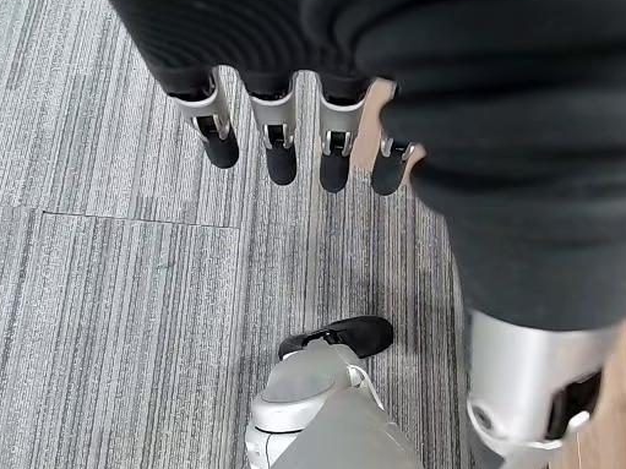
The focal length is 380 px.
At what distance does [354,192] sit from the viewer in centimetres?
66.9

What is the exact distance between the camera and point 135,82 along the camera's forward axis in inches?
27.09

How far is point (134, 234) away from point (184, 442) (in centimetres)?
32.6

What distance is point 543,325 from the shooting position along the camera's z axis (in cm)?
6.0

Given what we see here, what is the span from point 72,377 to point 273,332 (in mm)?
297

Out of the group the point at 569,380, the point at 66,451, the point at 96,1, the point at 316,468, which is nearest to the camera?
the point at 569,380

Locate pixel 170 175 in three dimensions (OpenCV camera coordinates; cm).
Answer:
(-23.5, -9.6, 64.3)

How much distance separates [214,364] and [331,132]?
0.48 meters

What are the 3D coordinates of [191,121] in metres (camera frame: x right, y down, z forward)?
(-0.047, -0.043, 0.154)

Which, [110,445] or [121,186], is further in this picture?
[121,186]

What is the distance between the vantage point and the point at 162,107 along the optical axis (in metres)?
0.68

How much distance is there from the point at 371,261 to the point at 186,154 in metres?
0.36

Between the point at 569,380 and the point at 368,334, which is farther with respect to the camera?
the point at 368,334

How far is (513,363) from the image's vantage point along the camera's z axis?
6.6 centimetres

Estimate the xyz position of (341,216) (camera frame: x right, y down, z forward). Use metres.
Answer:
(0.047, -0.030, 0.653)

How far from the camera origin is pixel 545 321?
2.36 inches

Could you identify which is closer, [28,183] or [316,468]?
[316,468]

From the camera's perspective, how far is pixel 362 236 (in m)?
0.65

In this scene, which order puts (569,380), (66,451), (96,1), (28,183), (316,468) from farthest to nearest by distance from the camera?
(96,1) → (28,183) → (66,451) → (316,468) → (569,380)

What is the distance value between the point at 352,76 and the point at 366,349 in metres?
0.52

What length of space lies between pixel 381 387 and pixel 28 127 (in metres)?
0.71

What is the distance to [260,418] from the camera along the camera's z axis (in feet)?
0.99

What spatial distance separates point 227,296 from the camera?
592 mm
